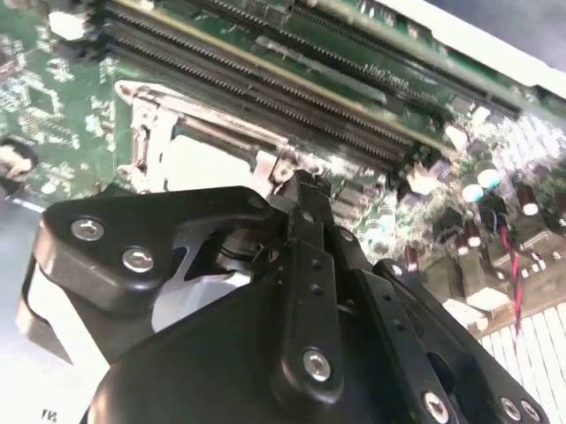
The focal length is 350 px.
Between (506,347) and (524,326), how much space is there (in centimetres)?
1.4

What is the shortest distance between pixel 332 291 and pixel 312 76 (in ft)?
0.236

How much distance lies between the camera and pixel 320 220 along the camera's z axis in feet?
0.415

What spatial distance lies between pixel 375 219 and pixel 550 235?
0.076 m

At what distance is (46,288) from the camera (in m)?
0.071

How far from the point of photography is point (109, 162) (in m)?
0.198

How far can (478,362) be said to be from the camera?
85mm

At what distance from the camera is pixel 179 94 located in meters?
0.155

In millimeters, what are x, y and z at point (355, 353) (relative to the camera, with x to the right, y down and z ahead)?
(16, 32, 77)

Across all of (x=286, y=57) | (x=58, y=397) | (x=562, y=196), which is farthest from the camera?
(x=58, y=397)

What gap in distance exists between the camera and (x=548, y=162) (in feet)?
0.467

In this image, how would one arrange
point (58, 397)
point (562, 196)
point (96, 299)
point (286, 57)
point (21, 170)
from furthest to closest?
point (21, 170) > point (58, 397) > point (562, 196) > point (286, 57) > point (96, 299)

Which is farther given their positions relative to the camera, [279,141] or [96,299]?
[279,141]

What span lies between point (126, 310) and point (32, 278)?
0.080 feet

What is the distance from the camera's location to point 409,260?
19.7 centimetres

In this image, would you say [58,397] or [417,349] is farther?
[58,397]

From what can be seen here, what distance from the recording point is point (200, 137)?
164mm

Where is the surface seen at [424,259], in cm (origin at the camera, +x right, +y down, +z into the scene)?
(8.1, 2.8, 19.8)

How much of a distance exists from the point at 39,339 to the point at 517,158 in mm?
174

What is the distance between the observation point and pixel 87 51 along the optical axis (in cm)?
13.4

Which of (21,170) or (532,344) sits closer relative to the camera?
(532,344)

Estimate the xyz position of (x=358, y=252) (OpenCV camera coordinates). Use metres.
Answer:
(0.026, 0.014, 0.118)

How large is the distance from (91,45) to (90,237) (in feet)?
0.337
